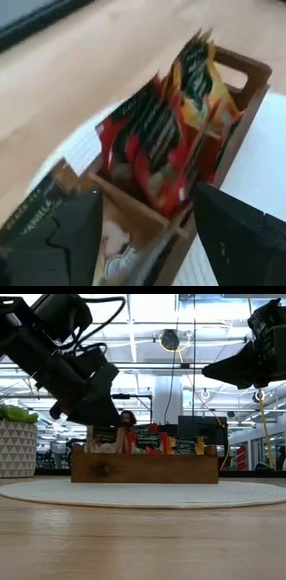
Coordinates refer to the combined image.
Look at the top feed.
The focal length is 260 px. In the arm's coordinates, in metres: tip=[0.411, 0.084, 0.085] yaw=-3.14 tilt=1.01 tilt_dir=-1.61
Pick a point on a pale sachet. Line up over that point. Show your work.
Pale sachet: pixel (37, 209)
Going straight down, the gripper lands at: (128, 252)
Error right in the image ≈ -0.050 m
Error up in the image ≈ 0.000 m
Image right, in the arm's axes = (cos(yaw), sin(yaw)) = (cos(-3.14), sin(-3.14)) = (-1.000, -0.002)
Image up, in the arm's axes = (-sin(yaw), cos(yaw)) = (0.002, -1.000)
Move = error right × image right + error up × image up = -0.050 × (-1.000, -0.002) + 0.000 × (0.002, -1.000) = (0.050, 0.000) m
Goal = tip + move = (0.411, 0.084) + (0.050, 0.000) = (0.461, 0.084) m
Length of the move = √(0.050² + 0.000²) = 0.050 m
Lined up already (within 0.02 m)? 0.050 ≥ 0.02, so no
